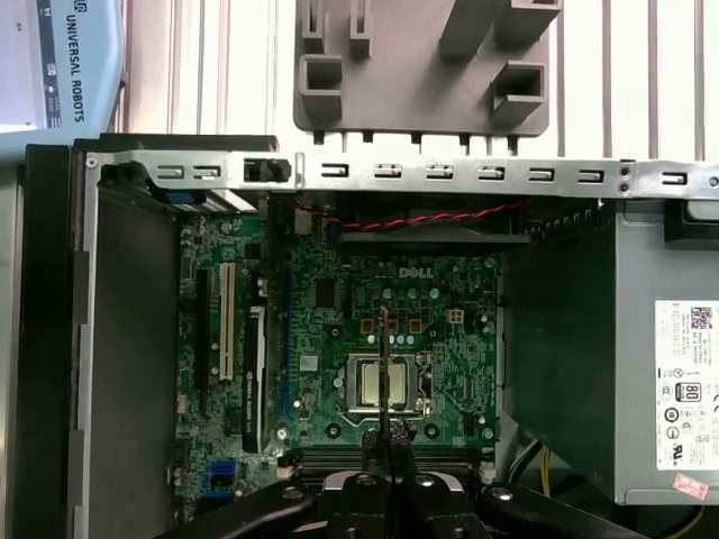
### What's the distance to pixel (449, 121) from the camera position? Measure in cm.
About 35.6 cm.

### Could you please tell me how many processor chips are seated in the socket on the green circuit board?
One processor chip

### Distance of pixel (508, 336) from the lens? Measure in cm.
About 34.5 cm.

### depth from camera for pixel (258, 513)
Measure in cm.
About 9.8 cm.

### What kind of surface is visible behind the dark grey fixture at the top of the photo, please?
A pale, grooved metal surface

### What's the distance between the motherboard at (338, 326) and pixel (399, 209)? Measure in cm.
About 15.8 cm.

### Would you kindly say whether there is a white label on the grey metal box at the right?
Yes, there is

